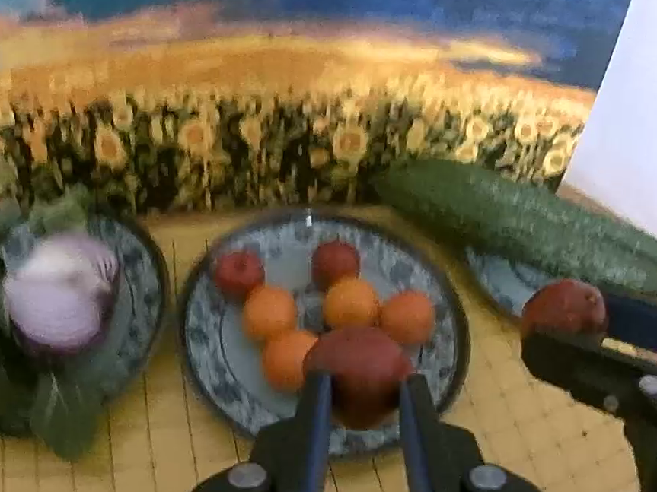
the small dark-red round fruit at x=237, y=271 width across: 1.2 in.
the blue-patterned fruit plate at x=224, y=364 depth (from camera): 10.0 in.
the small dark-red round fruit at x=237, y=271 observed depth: 10.5 in.
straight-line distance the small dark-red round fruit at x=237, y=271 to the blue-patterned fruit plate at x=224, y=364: 2.1 in.
